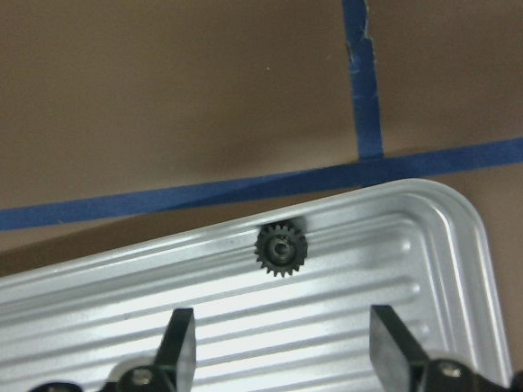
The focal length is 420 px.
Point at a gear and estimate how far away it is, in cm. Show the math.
Position in the image: (281, 244)
Endpoints: (275, 223), (286, 272)
Size in pixels = sqrt((286 - 275)^2 + (272 - 223)^2) = 50 px
Physical size: about 2.0 cm
Depth = focal length * physical size / size in pixels = 420 * 2.0 / 50 = 16.8 cm
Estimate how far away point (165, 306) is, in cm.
18.8
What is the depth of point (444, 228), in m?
0.169
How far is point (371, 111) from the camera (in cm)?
16.6
